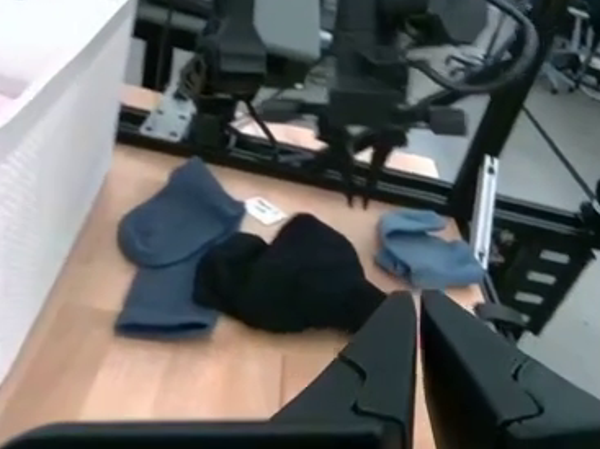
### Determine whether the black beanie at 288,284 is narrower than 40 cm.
yes

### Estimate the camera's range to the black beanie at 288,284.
about 48.7 cm

